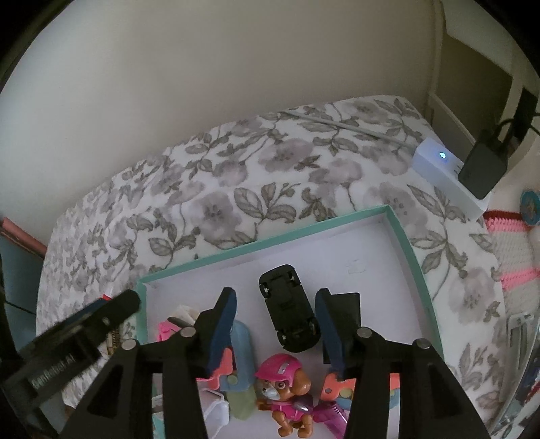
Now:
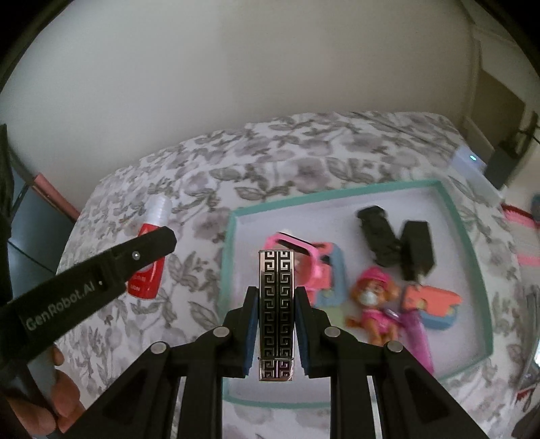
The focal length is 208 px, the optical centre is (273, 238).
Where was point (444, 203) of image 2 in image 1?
[396, 237]
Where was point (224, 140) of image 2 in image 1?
[144, 174]
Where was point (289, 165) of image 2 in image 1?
[193, 207]
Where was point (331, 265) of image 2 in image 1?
[231, 348]
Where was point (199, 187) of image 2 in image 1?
[120, 239]
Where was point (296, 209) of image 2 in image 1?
[198, 271]
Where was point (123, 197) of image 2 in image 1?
[71, 244]
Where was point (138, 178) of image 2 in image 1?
[81, 222]
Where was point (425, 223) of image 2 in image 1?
[349, 294]
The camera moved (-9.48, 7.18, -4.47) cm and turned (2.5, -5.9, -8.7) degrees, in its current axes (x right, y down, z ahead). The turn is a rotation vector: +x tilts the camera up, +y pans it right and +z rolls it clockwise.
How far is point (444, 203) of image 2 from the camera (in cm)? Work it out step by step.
Same point in image 1: (396, 237)
Lens distortion: too large to triangulate
Estimated depth ≈ 20.3 cm
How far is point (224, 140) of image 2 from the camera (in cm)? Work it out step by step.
Same point in image 1: (144, 174)
Lens distortion: too large to triangulate
Estimated depth ≈ 43.4 cm
